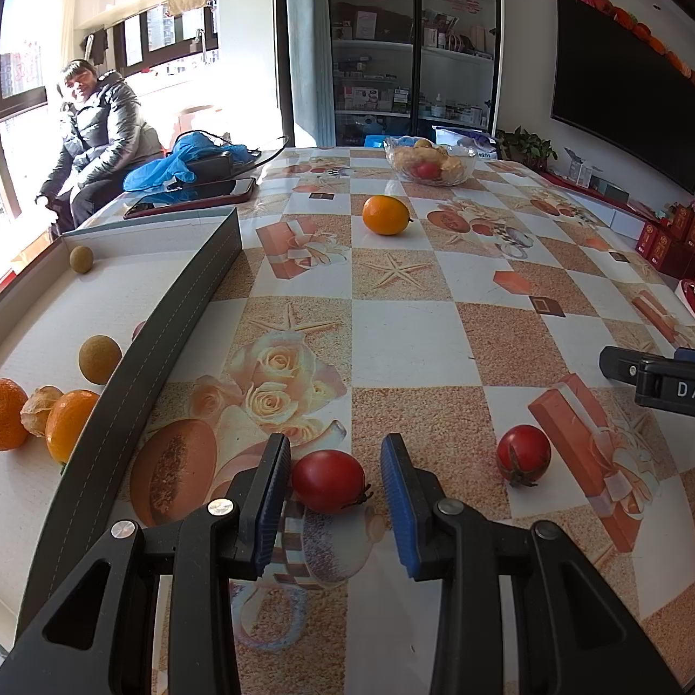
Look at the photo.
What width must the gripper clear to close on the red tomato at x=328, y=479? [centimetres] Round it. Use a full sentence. To grasp the red tomato at x=328, y=479, the gripper must open about 2 cm.
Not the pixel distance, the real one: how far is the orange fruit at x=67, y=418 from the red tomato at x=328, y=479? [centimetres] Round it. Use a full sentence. Going straight from the orange fruit at x=67, y=418 to the red tomato at x=328, y=479 covers 10 cm.
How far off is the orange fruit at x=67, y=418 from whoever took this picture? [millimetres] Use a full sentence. Seen from the camera, the orange fruit at x=67, y=418 lies at a depth of 98 mm.
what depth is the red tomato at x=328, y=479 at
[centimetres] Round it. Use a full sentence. In this image, the depth of the red tomato at x=328, y=479 is roughly 10 cm.
